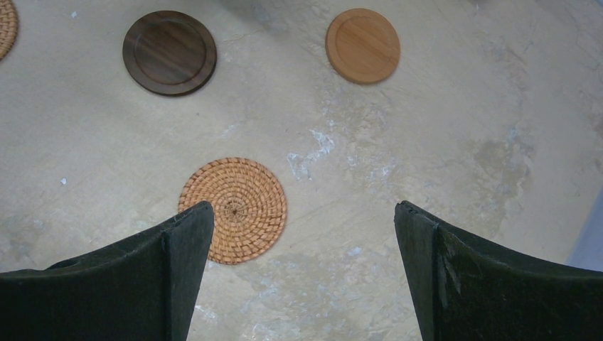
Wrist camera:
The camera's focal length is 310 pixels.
Measured from the camera, the spot at (372,101) is thirty-six centimetres away.
From the lens, the spot at (367,231) is about thirty-four centimetres away.
Along the camera's viewing axis, the spot at (263,143) is thirty-three centimetres out.
Of the spot at (239,27) and the spot at (520,188), the one farther from the camera is the spot at (520,188).
Straight-line distance, the spot at (367,231) to the spot at (555,172): twenty-seven centimetres.
From the viewpoint of this photo, the spot at (523,204) is thirty-nine centimetres away.
Taking depth into account, the spot at (372,101) and the spot at (239,27) are seventeen centimetres apart.
Relative to the camera, the spot at (555,172) sits at a depth of forty centimetres.
